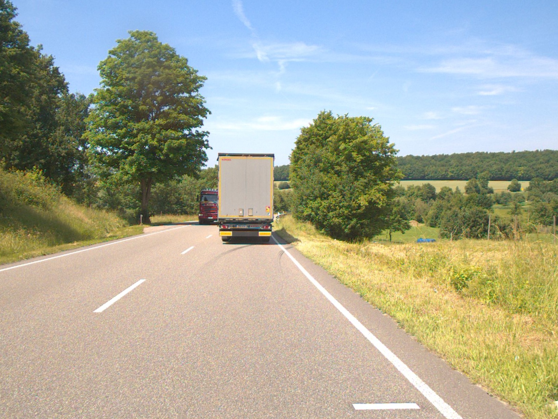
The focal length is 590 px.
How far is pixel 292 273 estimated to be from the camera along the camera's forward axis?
47.6 ft

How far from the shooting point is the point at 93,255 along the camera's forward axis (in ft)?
62.9

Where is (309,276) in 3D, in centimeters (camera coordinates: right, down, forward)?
(70, 148, 1382)

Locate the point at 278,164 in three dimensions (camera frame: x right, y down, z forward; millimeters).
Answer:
(-13, -1925, 26325)

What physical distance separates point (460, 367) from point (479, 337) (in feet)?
3.60

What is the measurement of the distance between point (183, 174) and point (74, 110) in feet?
44.3

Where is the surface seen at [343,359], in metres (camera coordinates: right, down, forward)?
(0.65, 1.45, 6.03)

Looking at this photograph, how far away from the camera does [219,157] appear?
2595cm

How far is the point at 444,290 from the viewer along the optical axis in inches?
464

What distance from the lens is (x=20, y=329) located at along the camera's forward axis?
7334mm

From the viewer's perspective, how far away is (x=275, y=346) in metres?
6.66

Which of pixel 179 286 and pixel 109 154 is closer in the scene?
pixel 179 286

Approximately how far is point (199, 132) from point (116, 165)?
30.1 feet

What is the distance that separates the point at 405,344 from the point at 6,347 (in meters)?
4.45

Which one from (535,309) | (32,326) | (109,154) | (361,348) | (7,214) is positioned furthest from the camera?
(109,154)

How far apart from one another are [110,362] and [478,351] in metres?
3.73

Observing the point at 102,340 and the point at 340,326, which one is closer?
the point at 102,340

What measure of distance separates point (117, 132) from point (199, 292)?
48.4 m

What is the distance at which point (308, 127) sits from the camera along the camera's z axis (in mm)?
60051

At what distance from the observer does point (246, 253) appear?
20.8m

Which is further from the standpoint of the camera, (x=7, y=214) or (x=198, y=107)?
(x=198, y=107)

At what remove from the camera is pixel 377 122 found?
181 feet

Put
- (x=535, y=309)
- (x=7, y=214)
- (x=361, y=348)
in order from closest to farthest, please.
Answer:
(x=361, y=348)
(x=535, y=309)
(x=7, y=214)
